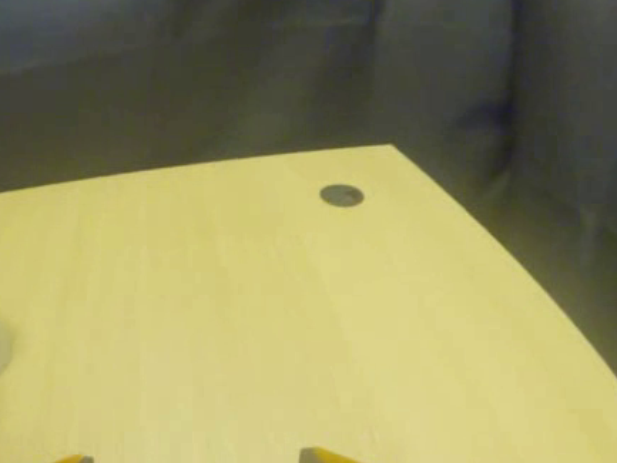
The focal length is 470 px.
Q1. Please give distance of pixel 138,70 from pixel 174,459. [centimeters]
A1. 55.7 centimeters.

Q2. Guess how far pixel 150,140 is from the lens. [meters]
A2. 0.637 meters.

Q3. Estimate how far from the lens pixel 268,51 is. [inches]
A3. 24.1 inches.

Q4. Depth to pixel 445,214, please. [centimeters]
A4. 55.0 centimeters.

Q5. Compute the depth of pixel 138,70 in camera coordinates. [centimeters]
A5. 57.5 centimeters.

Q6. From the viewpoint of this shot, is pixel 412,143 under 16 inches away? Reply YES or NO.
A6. NO.

